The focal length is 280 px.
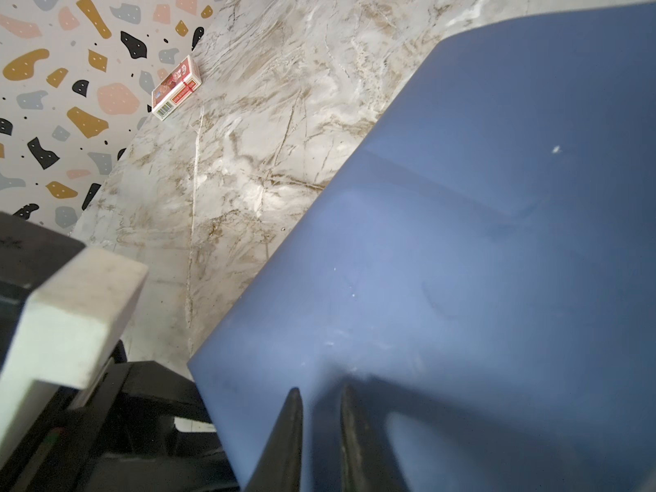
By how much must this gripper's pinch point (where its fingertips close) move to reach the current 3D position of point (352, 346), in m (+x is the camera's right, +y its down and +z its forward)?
(0.012, -0.015, 0.007)

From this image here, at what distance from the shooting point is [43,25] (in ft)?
1.305

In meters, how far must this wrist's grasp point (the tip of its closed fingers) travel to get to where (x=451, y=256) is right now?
0.065

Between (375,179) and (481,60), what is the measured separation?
64mm

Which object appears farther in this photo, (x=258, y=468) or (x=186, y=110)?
(x=186, y=110)

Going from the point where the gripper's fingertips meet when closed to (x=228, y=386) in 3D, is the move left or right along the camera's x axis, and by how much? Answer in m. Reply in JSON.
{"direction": "left", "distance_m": 0.041}

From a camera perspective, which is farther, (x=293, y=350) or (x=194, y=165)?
(x=194, y=165)

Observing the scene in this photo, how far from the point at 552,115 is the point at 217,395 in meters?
0.167

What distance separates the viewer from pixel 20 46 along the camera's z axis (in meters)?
0.391

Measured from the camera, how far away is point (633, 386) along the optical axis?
0.222 ft

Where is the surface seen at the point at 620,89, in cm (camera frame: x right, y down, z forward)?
(9.5, -4.8, 9.1)

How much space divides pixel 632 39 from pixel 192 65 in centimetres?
49.0

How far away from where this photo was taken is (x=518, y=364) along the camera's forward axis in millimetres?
79

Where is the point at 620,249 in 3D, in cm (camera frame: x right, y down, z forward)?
(7.9, 0.1, 7.6)

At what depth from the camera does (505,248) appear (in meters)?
0.089

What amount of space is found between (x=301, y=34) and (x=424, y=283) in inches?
14.01

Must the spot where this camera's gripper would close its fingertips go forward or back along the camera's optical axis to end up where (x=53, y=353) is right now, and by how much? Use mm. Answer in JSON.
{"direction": "back", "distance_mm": 23}

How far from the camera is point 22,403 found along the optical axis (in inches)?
2.94

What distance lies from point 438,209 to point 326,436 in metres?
0.085

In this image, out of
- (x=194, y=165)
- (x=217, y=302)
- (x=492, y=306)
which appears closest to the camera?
(x=492, y=306)

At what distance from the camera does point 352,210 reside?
122mm

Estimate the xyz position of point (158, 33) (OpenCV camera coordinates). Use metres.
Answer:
(-0.311, -0.364, 0.493)

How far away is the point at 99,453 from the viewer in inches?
4.25

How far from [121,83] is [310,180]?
1.578ft

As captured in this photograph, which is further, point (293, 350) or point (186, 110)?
point (186, 110)

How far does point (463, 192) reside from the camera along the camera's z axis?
0.101 meters

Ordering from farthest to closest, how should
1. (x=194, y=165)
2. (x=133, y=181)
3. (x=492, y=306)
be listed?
(x=133, y=181) → (x=194, y=165) → (x=492, y=306)
